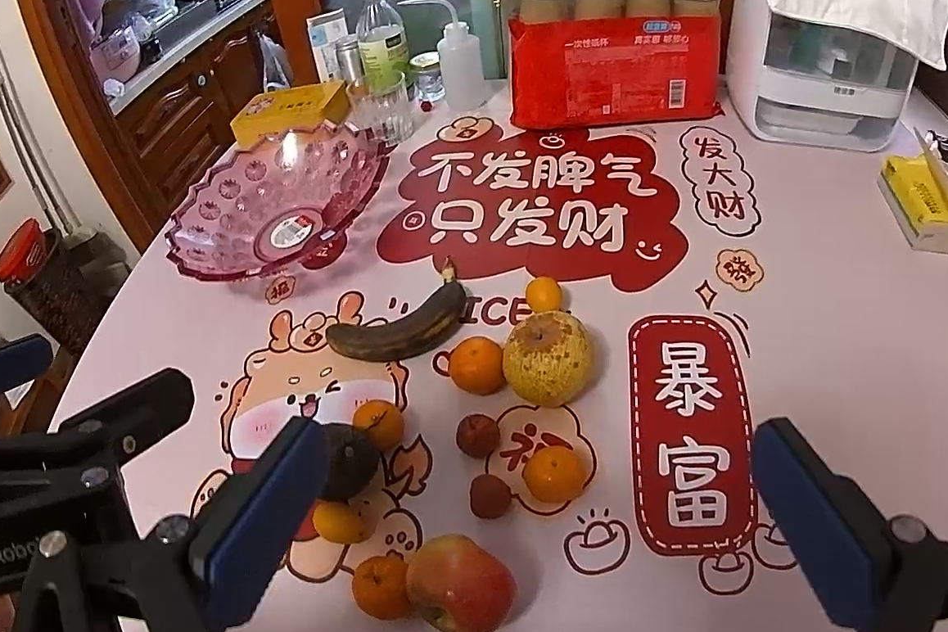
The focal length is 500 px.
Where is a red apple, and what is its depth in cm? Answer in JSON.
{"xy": [461, 583], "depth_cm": 23.7}
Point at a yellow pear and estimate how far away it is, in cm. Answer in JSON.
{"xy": [547, 357], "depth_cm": 34.7}
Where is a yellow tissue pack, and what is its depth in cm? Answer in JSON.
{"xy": [928, 201], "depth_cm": 45.5}
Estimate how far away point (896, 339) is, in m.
0.396
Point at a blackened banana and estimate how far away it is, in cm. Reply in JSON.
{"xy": [399, 328], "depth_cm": 40.5}
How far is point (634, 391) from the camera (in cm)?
38.6
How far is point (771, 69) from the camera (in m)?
0.534
